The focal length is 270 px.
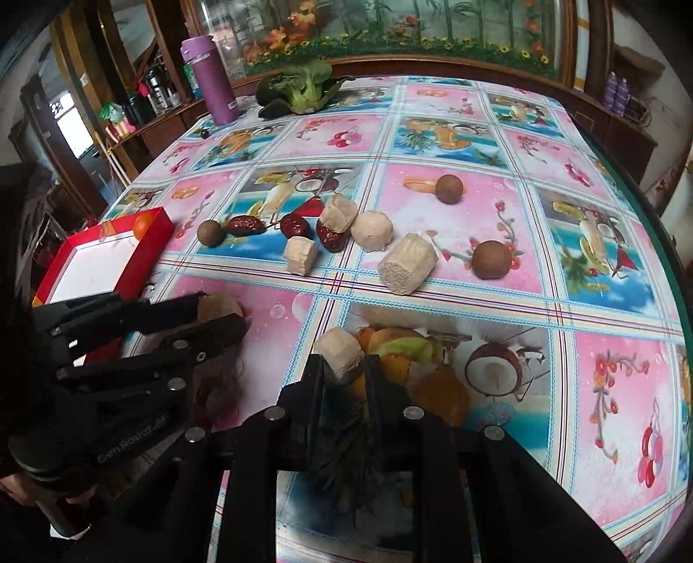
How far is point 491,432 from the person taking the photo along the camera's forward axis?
6.4 centimetres

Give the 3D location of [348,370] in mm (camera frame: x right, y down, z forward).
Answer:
(3, 36, 122)

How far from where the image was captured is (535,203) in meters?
0.18

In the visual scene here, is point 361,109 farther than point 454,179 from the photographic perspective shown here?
Yes

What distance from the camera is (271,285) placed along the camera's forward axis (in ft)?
0.56

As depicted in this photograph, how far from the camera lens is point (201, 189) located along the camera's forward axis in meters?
0.27

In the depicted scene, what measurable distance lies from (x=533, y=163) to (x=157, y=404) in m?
0.36

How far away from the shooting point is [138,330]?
0.12m

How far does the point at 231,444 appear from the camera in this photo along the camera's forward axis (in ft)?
0.22

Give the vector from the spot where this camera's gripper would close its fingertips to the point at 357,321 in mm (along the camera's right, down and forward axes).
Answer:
(7, -21, 18)

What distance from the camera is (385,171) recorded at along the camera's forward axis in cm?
22.4

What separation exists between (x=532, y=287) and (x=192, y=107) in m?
1.63

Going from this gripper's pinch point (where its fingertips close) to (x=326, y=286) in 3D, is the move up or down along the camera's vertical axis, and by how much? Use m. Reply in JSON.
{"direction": "up", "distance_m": 0.040}

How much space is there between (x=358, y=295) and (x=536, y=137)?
1.160ft

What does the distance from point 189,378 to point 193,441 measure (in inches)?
1.53

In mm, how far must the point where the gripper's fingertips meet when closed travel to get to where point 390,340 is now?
28

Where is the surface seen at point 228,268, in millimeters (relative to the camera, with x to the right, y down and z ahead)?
(-86, -18, 187)

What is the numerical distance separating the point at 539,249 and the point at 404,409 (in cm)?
16.0

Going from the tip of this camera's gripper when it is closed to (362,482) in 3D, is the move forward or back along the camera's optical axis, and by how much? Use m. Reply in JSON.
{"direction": "back", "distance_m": 0.030}

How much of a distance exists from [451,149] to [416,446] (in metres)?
0.28

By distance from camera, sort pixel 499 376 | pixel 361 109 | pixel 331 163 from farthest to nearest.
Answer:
pixel 361 109, pixel 331 163, pixel 499 376

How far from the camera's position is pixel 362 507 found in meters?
0.09

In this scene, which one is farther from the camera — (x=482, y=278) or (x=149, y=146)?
(x=149, y=146)

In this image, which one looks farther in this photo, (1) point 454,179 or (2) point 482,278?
(1) point 454,179

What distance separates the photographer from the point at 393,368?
0.426 feet

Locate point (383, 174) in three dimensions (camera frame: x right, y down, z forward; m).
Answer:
(0.036, -0.106, 0.221)

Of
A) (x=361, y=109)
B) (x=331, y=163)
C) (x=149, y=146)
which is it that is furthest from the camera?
(x=149, y=146)
